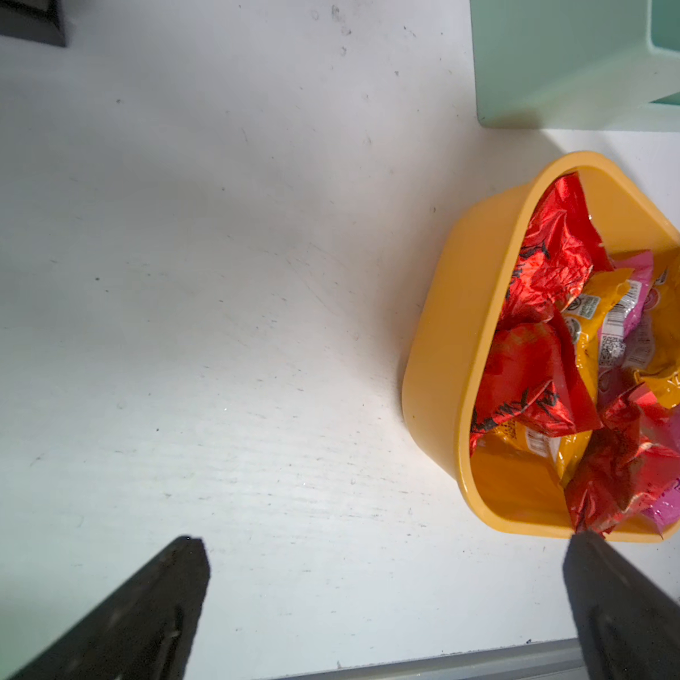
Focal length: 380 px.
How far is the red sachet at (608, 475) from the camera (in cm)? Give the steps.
Real span ≈ 7.0 cm
Endpoints: (570, 514), (668, 416)
Span in pixels = √((668 − 570)² + (514 − 416)²) = 139 px
Distance from the camera = focal length × real span / span in pixels = 380 × 7.0 / 139 = 19.1 cm
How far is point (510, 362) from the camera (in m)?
0.182
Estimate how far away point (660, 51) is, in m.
0.142
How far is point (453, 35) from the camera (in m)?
0.196
